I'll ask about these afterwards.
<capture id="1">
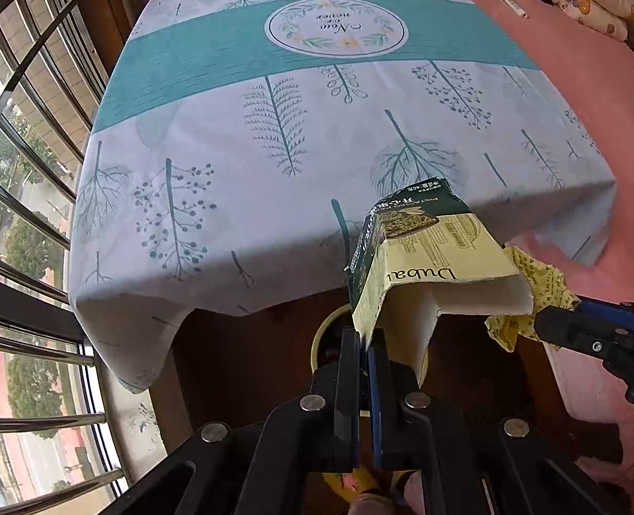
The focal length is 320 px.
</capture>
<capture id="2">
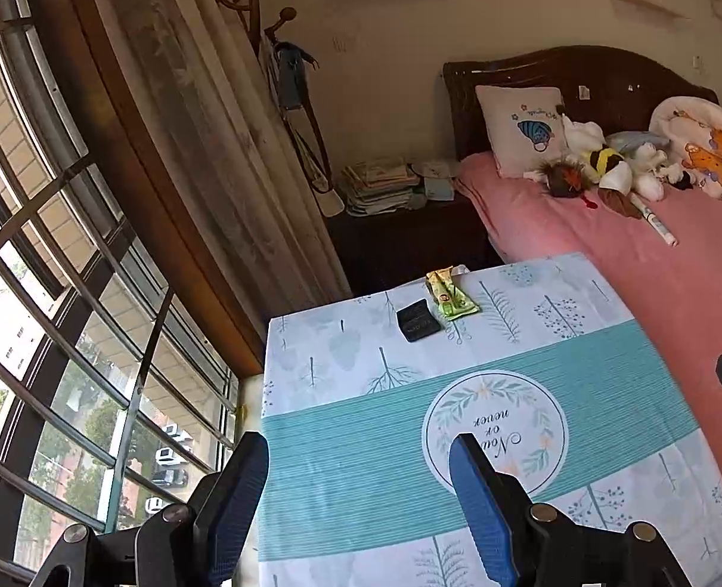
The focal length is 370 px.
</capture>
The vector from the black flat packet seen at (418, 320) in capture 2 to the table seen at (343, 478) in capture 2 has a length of 32.7 centimetres.
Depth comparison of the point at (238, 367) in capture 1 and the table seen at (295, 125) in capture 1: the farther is the point at (238, 367) in capture 1.
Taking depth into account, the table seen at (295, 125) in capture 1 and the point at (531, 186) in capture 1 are 26.2 centimetres apart.
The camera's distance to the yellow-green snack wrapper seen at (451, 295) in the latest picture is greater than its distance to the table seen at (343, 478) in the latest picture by 22.3 centimetres.
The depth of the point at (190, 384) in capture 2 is 86.5 centimetres.
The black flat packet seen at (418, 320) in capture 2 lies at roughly 69.3 centimetres from the camera.
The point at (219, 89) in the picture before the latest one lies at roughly 32.6 centimetres from the camera.
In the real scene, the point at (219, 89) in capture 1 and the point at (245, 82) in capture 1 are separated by 3.2 centimetres, point to point.
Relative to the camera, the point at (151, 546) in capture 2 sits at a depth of 5.6 centimetres.
